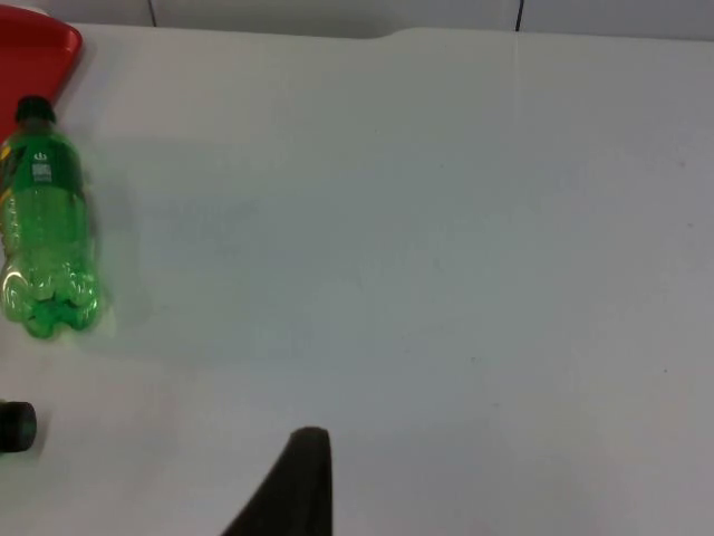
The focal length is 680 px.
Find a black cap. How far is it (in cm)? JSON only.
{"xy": [18, 419], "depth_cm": 39.6}
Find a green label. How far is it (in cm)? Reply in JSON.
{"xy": [36, 161], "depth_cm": 50.4}
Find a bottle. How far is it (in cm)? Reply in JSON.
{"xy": [50, 287], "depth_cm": 44.8}
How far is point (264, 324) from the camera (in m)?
0.483
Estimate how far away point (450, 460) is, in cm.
41.6
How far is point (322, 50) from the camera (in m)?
0.707
